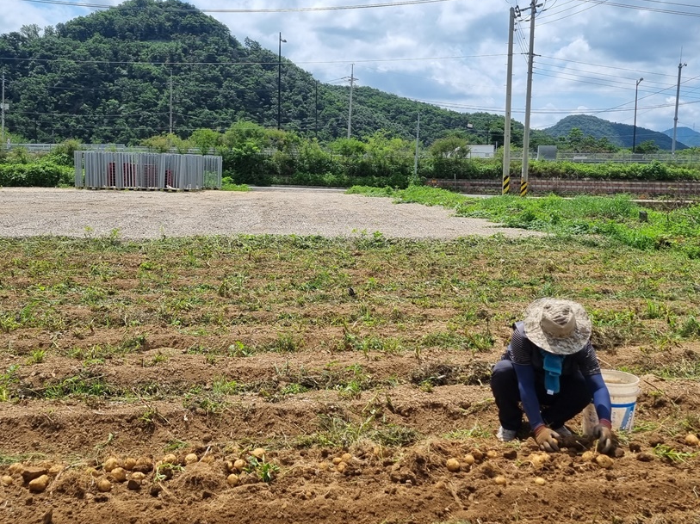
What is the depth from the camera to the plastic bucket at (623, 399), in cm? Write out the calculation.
Edge pixels: (616, 369), (628, 430)
Physical size across the view ≈ 36.5 cm
Size in pixels = √((628 − 616)² + (430 − 369)²) = 62 px
Focal length ≈ 660 px
Distance from the camera = focal length × physical size / size in pixels = 660 × 36.5 / 62 = 388.5 cm
